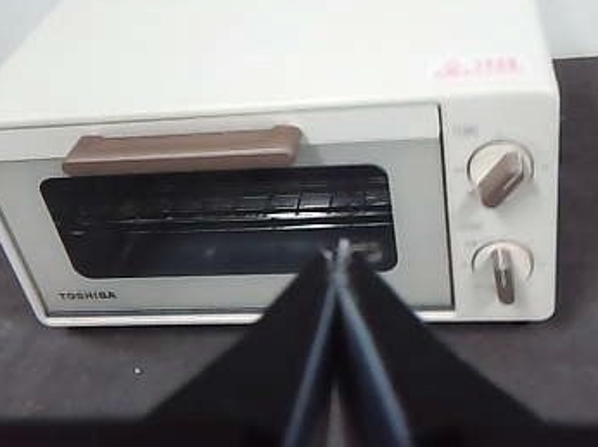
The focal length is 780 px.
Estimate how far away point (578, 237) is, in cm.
60.0
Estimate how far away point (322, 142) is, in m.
0.445
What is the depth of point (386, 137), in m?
0.439
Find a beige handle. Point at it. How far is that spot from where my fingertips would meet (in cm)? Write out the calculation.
Where the fingertips would meet: at (339, 270), depth ~ 13.4 cm
Beige handle: at (225, 149), depth ~ 42.5 cm
Forward = object depth - fingertip depth = 42.5 - 13.4 = 29.1 cm
Right of the fingertips ~ -6.3 cm
Down from the fingertips ~ -1.0 cm
Distance = sqrt(forward**2 + right**2 + down**2) = sqrt(29.1**2 + (-6.3)**2 + (-1.0)**2) = 29.8 cm
